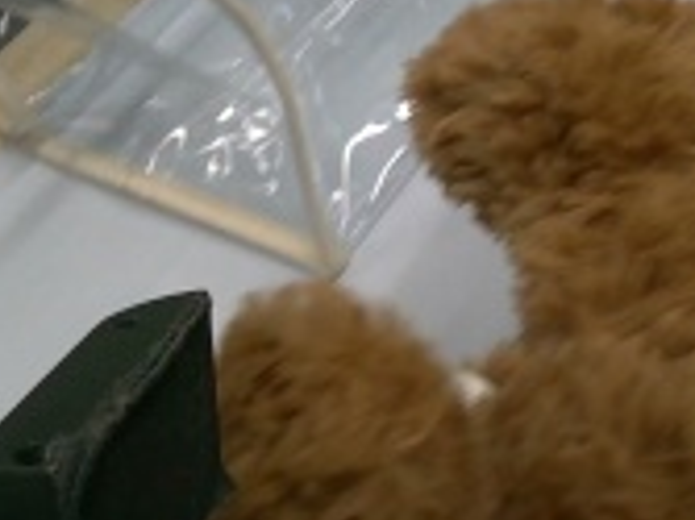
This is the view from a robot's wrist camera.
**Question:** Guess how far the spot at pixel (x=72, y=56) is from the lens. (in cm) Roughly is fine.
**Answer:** 47 centimetres

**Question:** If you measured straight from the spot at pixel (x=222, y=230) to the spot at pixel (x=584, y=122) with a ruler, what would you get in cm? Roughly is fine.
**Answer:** 22 centimetres

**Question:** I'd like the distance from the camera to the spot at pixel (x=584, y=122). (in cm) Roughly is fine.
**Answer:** 16 centimetres

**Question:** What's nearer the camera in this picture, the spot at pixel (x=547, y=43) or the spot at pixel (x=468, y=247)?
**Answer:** the spot at pixel (x=547, y=43)

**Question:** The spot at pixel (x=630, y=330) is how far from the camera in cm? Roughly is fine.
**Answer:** 14 centimetres

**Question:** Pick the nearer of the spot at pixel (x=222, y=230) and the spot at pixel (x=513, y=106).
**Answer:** the spot at pixel (x=513, y=106)

